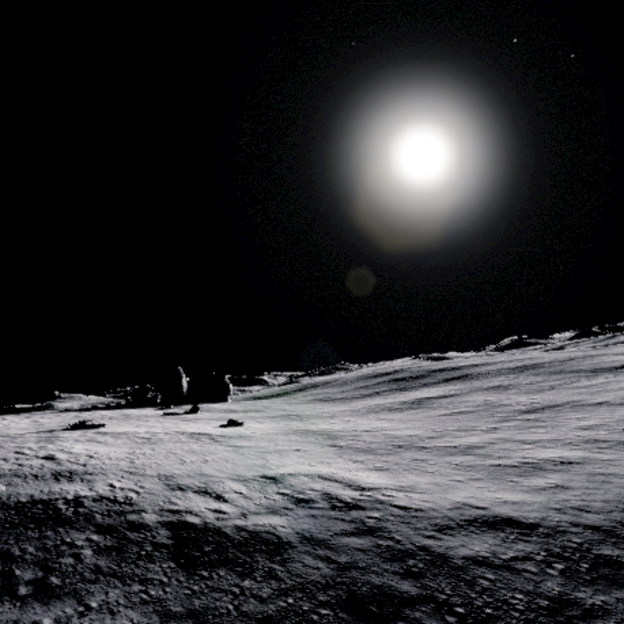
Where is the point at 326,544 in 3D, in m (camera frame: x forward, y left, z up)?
(14.30, -0.56, -7.79)

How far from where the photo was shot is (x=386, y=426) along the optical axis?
3799 cm

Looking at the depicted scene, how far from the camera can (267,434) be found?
3569cm

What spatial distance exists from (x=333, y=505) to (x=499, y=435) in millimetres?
15753

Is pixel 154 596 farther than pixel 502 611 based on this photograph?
Yes

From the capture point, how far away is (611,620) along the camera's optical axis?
9288 mm

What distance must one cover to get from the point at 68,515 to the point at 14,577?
3810mm

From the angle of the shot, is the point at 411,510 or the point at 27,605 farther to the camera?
the point at 411,510

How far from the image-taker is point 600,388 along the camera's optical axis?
41.6 metres

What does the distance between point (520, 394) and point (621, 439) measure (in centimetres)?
2557

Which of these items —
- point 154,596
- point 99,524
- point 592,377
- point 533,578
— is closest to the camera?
point 533,578

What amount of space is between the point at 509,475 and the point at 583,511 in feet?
16.0

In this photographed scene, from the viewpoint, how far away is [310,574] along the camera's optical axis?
12.7 m

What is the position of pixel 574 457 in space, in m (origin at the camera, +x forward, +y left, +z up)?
(20.84, -13.25, -7.44)

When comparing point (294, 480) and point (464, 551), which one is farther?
point (294, 480)

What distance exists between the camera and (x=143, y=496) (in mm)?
18619

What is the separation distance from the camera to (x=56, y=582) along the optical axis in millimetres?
12744

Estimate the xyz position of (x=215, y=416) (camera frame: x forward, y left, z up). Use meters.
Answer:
(57.99, 12.38, -14.09)

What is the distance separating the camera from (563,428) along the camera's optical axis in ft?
89.9

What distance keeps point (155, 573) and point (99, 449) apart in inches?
587

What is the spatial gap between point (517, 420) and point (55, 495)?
1181 inches

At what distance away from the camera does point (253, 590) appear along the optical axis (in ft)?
39.4

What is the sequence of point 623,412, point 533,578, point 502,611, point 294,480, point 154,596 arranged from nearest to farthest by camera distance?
point 502,611 → point 533,578 → point 154,596 → point 294,480 → point 623,412
